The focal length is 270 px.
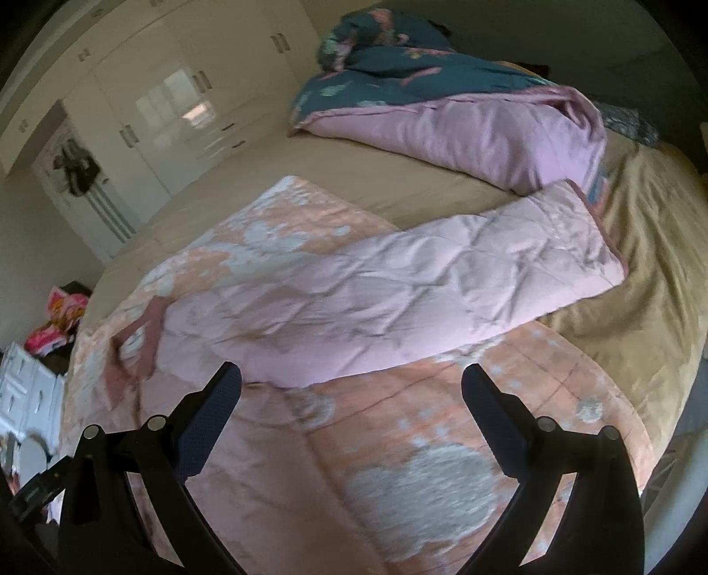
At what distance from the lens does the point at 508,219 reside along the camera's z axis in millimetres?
259

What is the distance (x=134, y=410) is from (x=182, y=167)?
95.56 inches

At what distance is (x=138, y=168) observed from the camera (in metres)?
1.70

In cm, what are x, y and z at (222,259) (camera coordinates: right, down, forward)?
(-26.1, -6.2, 50.2)

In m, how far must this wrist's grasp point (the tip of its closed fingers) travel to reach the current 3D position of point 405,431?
0.11

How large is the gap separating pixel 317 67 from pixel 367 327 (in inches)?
110.26

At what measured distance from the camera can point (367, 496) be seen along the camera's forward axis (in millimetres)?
165

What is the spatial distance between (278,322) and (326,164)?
527 mm

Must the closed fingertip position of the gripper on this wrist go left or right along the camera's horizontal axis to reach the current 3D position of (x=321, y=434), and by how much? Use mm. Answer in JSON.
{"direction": "left", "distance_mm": 28}

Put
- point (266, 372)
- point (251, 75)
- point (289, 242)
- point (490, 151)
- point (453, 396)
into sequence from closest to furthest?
point (453, 396) → point (266, 372) → point (490, 151) → point (289, 242) → point (251, 75)

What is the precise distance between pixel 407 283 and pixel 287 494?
0.21 meters

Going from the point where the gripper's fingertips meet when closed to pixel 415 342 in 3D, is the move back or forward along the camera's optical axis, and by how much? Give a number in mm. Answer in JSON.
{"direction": "forward", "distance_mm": 85}

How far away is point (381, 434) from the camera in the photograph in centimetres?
19.8

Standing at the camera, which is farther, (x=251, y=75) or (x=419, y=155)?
(x=251, y=75)

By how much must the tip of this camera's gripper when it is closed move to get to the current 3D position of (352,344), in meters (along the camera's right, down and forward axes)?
(-0.001, 0.009, 0.096)

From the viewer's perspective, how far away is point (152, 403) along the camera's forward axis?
282mm

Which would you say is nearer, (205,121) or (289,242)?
(289,242)

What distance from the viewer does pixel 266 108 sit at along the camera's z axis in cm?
200.5

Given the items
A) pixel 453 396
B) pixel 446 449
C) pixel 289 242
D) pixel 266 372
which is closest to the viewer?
pixel 446 449

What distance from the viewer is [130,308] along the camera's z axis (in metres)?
0.54

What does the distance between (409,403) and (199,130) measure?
8.625ft

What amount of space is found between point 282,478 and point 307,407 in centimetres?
7.9

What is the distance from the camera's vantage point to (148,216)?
199.2cm

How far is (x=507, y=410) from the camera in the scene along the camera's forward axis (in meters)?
0.07

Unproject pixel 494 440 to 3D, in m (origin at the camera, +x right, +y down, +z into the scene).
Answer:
(0.047, 0.050, 0.071)

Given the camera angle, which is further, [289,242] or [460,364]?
[289,242]

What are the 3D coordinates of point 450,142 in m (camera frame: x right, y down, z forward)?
(0.170, -0.257, 0.399)
